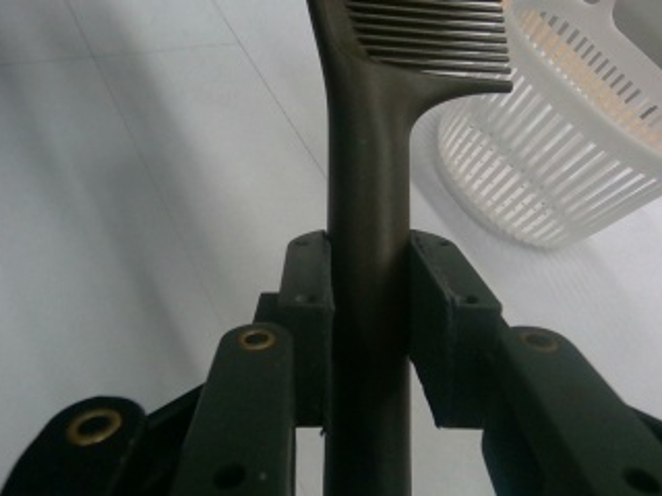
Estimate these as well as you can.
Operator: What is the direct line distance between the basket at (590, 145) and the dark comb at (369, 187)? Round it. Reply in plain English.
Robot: Best guess: 18 cm.
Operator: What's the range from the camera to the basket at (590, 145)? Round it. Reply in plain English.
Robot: Somewhere near 22 cm.
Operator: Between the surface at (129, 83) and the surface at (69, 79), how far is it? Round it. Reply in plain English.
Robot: Close to 3 cm.
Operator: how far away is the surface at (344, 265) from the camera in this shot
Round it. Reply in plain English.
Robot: Its depth is about 9 cm.
